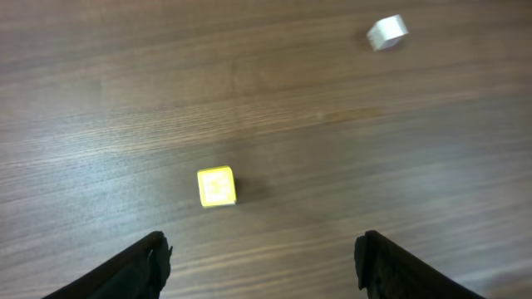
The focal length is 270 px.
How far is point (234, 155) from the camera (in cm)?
33.2
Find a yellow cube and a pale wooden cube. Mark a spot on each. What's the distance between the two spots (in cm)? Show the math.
Yellow cube: pixel (214, 178), depth: about 23.5 cm
Pale wooden cube: pixel (388, 30), depth: about 35.9 cm
Difference in the image plane: about 27.9 cm
Depth difference = 35.9 - 23.5 = 12.4 cm
Distance = sqrt(difference in the image plane^2 + depth difference^2) = sqrt(27.9^2 + 12.4^2) = 30.5 cm
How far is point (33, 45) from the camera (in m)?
0.334
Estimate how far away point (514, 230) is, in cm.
35.2
